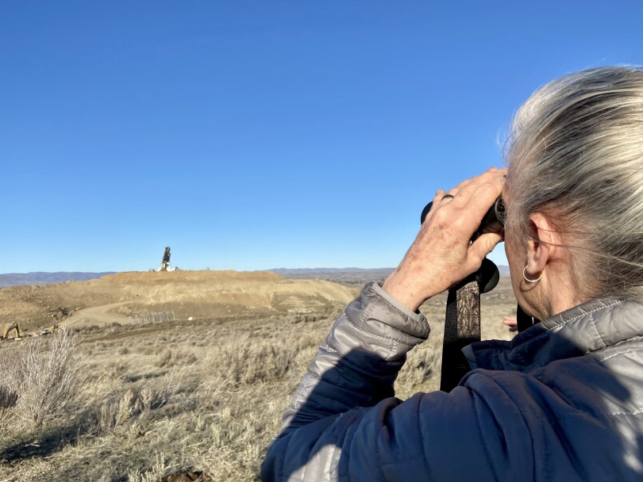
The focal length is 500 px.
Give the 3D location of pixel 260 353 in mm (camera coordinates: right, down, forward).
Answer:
(-972, 1815, 7954)

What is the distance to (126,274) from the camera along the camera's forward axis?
132 feet

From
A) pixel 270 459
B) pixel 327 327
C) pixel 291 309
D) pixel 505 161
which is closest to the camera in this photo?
pixel 270 459

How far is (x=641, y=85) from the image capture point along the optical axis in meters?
0.97

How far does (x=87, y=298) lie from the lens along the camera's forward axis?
3548 cm

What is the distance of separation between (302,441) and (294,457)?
36 mm

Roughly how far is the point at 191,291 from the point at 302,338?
25865 mm

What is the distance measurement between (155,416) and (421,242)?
4979 millimetres

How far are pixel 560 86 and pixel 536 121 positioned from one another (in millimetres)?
99

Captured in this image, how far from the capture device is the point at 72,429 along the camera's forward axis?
486cm

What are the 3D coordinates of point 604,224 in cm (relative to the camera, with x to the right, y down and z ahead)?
(55, -3, 97)

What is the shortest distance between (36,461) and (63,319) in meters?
28.1

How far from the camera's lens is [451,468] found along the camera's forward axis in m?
0.82

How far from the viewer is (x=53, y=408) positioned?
17.0ft

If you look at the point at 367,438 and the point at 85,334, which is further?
the point at 85,334

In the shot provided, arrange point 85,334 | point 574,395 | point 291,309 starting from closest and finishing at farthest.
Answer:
point 574,395
point 85,334
point 291,309

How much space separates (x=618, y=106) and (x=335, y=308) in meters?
30.2

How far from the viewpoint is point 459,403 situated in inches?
35.1

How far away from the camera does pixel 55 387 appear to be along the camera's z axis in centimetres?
537

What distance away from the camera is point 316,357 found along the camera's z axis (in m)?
1.25

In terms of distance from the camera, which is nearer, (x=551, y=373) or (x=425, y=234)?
(x=551, y=373)

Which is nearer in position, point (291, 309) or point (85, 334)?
point (85, 334)

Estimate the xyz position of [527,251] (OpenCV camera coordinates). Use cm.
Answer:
(49, 3, 117)
